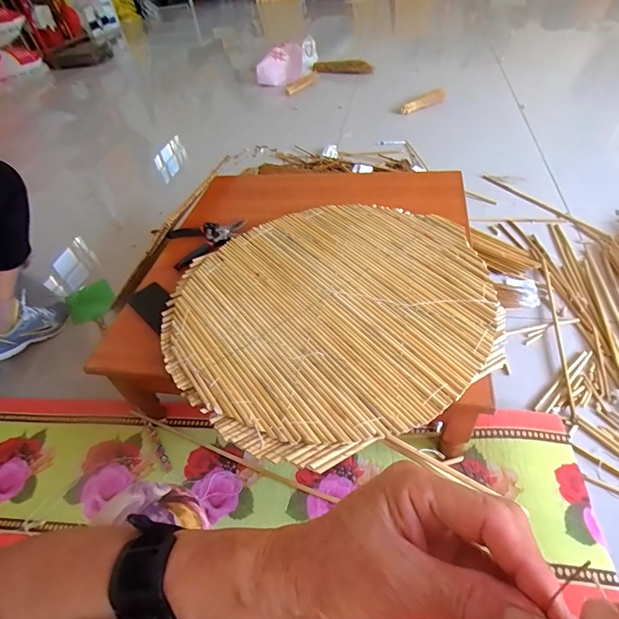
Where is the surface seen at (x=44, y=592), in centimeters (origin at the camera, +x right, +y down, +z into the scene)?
(-15.8, 16.9, 23.5)

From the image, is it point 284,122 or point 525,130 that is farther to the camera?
point 284,122

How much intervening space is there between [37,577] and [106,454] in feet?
2.13

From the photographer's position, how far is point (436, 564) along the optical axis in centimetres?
17.7

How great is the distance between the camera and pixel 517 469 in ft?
2.32

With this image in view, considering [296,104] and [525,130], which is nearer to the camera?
[525,130]

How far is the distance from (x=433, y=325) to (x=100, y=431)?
2.396 feet

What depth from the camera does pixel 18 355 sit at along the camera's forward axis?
1.01 metres

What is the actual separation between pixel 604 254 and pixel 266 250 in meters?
0.90

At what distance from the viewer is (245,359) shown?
64.5cm

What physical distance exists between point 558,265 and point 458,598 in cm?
108.8

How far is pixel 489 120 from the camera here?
163.5 centimetres

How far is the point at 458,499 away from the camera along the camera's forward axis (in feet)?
0.60

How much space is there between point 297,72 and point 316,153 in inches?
38.10

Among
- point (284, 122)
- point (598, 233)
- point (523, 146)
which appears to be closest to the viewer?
point (598, 233)

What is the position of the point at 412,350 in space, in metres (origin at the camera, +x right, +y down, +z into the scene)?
(0.163, 0.065, 0.624)

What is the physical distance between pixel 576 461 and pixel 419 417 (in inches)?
15.08

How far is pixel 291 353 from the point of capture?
64.8 cm

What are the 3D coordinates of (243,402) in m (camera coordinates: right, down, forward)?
(-0.099, 0.140, 0.591)

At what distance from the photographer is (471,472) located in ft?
2.36

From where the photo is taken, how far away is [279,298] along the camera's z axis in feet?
2.43

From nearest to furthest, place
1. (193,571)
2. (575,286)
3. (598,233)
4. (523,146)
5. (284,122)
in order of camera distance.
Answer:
1. (193,571)
2. (575,286)
3. (598,233)
4. (523,146)
5. (284,122)

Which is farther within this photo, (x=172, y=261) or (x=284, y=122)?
(x=284, y=122)
